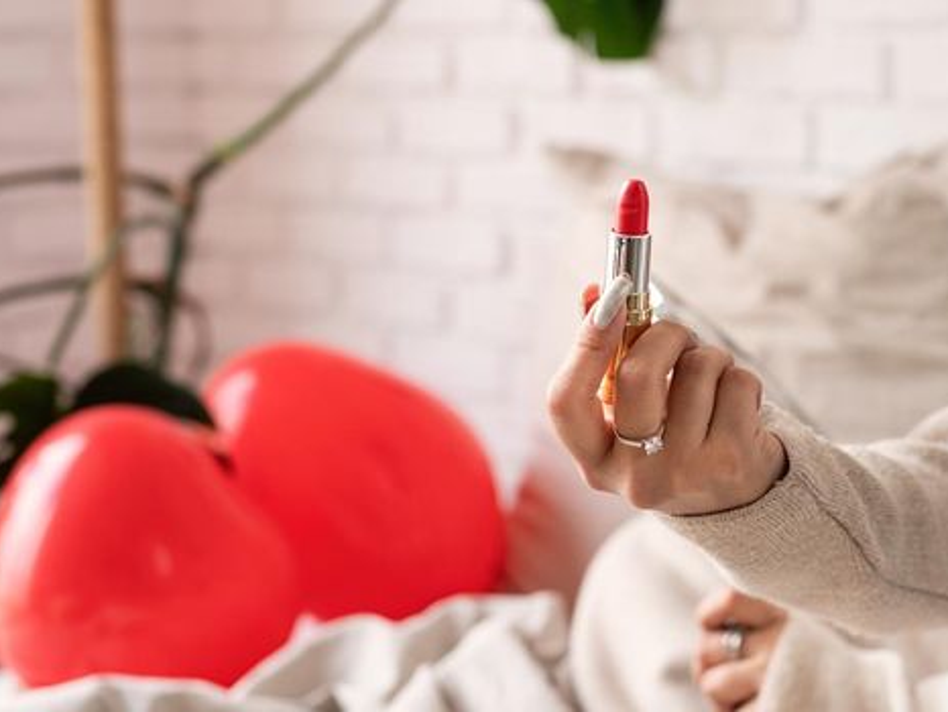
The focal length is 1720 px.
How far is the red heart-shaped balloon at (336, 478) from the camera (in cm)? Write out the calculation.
Edges: (236, 475), (494, 477)
Actual size ≈ 23.2 cm
Size in pixels = sqrt((494 - 236)^2 + (477 - 475)^2) = 258 px
Distance from the camera = focal length * actual size / size in pixels = 1720 * 23.2 / 258 = 154.7 cm
